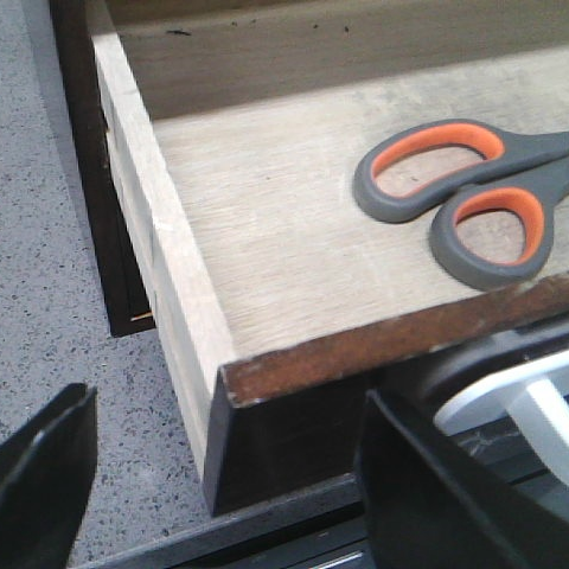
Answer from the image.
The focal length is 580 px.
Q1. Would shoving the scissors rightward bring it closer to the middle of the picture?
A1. No

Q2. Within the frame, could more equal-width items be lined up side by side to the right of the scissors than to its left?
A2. No

